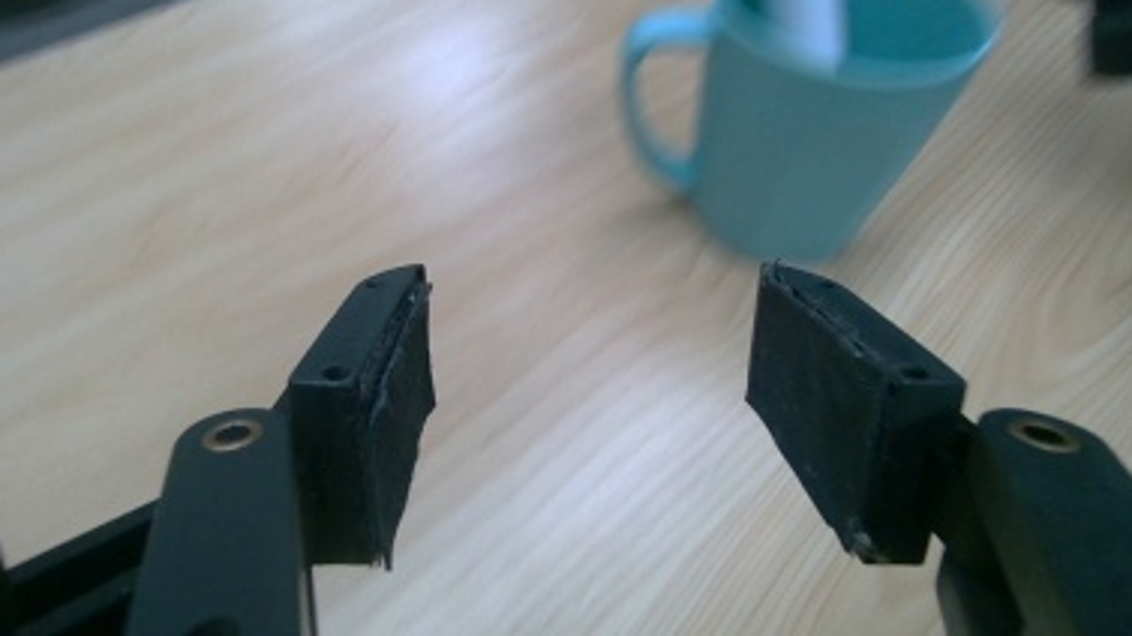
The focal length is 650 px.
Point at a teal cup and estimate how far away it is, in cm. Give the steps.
Position in the image: (812, 133)
Endpoints: (710, 9), (908, 160)
Size in the image = sqrt((908 - 710)^2 + (160 - 9)^2) = 249 px
Real size: about 9.1 cm
Depth = focal length * real size / size in the image = 650 * 9.1 / 249 = 23.8 cm
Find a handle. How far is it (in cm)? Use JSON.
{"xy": [674, 28], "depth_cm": 23.4}
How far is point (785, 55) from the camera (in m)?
0.207
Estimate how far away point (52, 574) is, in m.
0.060
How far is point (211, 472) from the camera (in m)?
0.063
